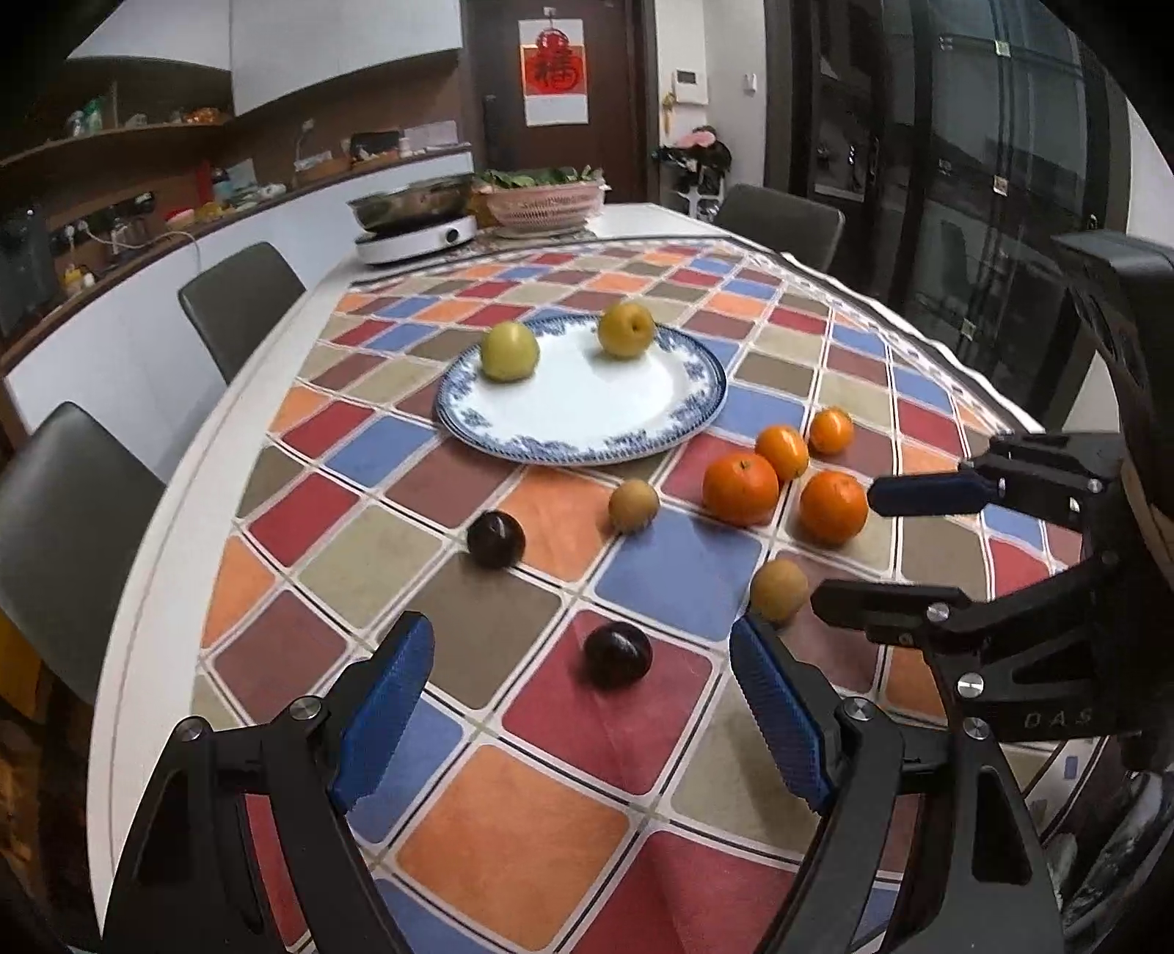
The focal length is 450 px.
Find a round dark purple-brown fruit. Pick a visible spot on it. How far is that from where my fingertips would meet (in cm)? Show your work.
Where the fingertips would meet: pixel (581, 616), depth ≈ 13.1 cm
Round dark purple-brown fruit: pixel (495, 538), depth ≈ 21.2 cm
Ahead = object depth − fingertip depth = 21.2 − 13.1 = 8.1 cm
Right of the fingertips ≈ -4.1 cm
Down from the fingertips ≈ -1.6 cm
Distance = √(ahead² + right² + down²) = √(8.1² + (-4.1)² + (-1.6)²) = 9.2 cm
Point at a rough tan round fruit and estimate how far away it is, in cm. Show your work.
Pixel: (633, 505)
Opposite edges: (613, 525), (651, 487)
Span in the image = √((651 − 613)² + (525 − 487)²) = 54 px
True span ≈ 2.8 cm
Distance = focal length × true span ÷ span in the image = 450 × 2.8 ÷ 54 = 23.3 cm
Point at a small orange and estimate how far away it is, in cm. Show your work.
Pixel: (739, 488)
Opposite edges: (741, 452), (741, 525)
Span in the image = 525 − 452 = 73 px
True span ≈ 3.8 cm
Distance = focal length × true span ÷ span in the image = 450 × 3.8 ÷ 73 = 23.4 cm
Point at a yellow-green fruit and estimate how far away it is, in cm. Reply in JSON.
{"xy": [511, 346], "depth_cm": 32.8}
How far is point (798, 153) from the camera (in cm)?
138.9
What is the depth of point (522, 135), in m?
1.758
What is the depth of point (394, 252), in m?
0.680
